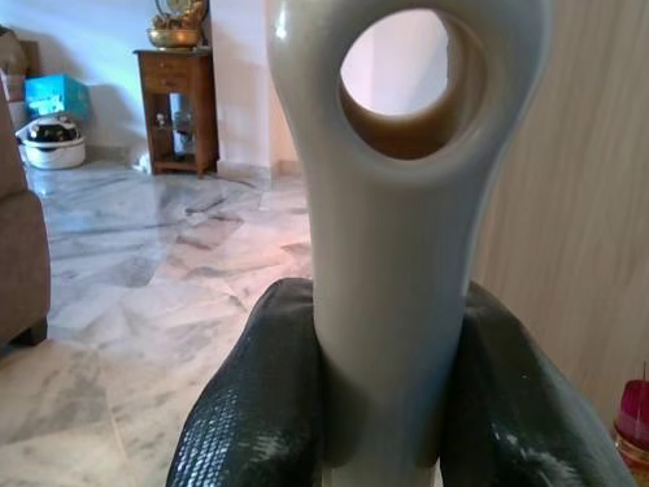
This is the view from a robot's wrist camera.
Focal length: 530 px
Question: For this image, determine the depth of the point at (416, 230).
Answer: 5.9 cm

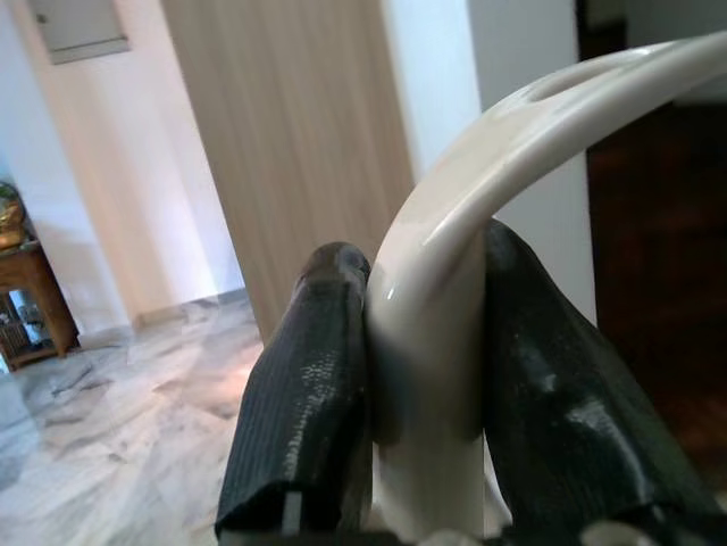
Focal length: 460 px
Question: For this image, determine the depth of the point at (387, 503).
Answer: 7.9 cm

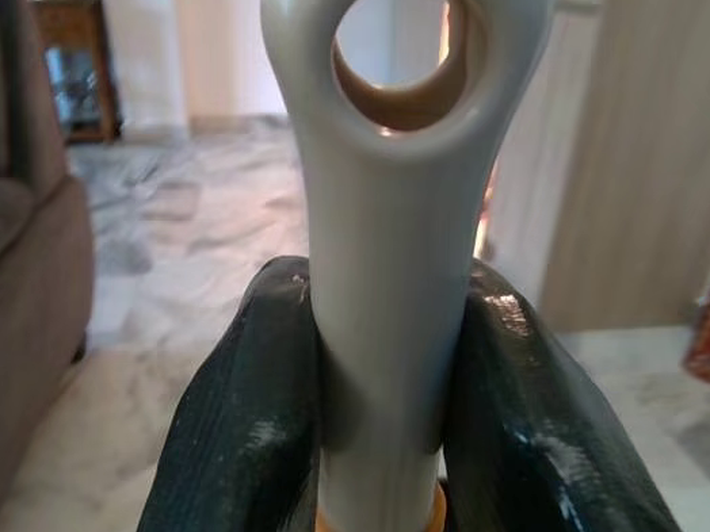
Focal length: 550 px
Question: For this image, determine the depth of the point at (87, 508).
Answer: 97.6 cm

